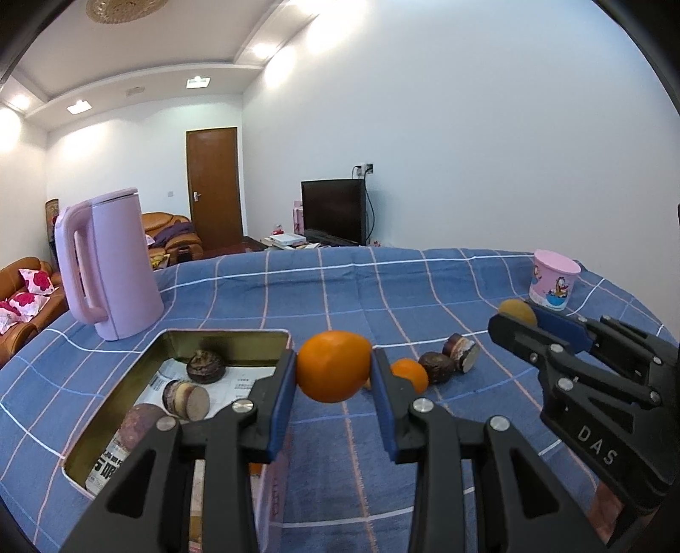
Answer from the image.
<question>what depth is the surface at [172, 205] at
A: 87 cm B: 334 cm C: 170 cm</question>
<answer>B: 334 cm</answer>
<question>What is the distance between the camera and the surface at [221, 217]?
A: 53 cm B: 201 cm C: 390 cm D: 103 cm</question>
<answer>C: 390 cm</answer>
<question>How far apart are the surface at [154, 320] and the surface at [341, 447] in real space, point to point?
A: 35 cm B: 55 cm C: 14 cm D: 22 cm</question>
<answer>A: 35 cm</answer>
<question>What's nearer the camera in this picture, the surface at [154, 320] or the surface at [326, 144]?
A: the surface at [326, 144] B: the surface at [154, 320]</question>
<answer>B: the surface at [154, 320]</answer>
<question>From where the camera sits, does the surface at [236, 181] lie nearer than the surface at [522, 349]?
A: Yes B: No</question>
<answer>B: No</answer>
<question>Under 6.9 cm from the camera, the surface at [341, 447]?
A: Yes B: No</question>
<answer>B: No</answer>
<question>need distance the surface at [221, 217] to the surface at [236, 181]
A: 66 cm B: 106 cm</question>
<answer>A: 66 cm</answer>
